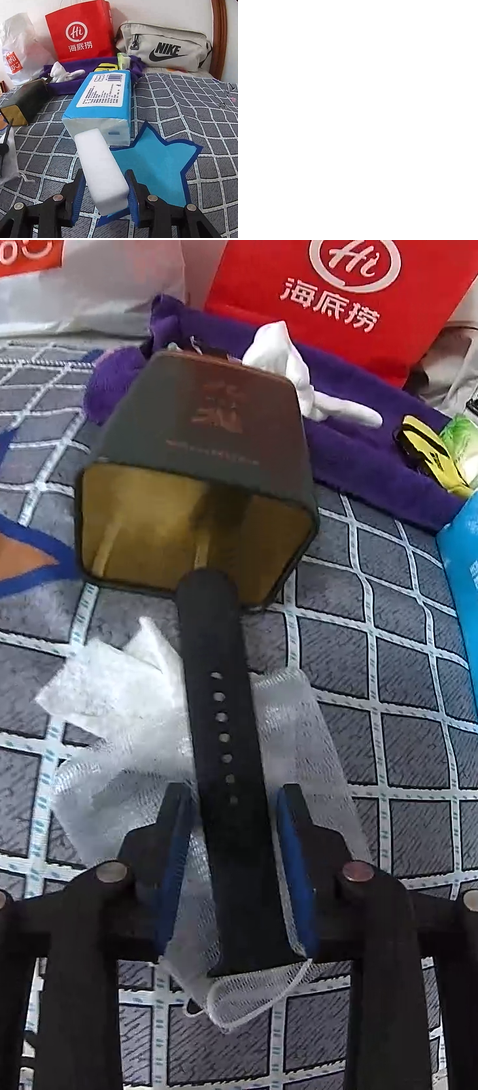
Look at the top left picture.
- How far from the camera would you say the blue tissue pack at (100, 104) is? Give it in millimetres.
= 172
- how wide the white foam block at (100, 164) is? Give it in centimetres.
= 2.9
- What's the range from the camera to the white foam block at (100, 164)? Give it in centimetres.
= 11.0
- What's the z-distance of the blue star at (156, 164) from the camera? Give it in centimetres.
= 16.0
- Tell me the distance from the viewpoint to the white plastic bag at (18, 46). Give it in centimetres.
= 32.9
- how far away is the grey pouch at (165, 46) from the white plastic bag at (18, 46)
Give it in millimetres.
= 531
